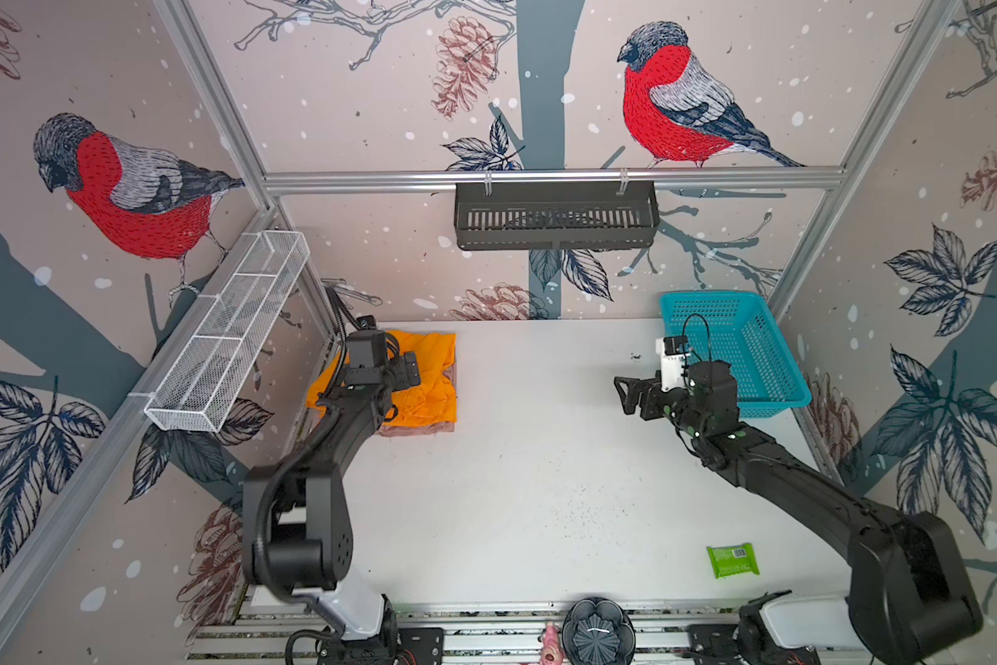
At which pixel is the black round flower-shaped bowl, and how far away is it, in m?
(599, 639), 0.748 m
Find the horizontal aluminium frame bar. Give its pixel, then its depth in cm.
(462, 177), 95.4 cm
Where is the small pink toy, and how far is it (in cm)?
(552, 652), 71.4 cm
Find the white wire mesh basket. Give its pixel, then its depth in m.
(203, 386), 0.714 m
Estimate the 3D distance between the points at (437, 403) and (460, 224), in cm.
39.0
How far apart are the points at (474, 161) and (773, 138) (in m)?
0.60
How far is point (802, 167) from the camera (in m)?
0.94
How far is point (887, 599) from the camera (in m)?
0.42
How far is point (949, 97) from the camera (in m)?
0.72
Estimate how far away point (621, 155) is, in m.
0.94
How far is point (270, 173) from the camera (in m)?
0.94
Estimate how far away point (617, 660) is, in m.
0.71
